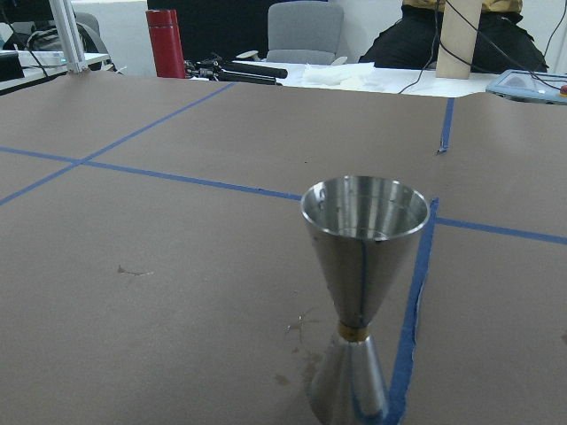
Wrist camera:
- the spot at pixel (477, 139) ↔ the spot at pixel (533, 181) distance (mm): 118
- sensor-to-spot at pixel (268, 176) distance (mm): 448
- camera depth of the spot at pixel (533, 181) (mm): 421
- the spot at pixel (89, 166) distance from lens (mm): 486
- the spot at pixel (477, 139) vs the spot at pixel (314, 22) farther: spot at pixel (314, 22)
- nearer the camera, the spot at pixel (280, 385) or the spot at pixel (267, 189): spot at pixel (280, 385)
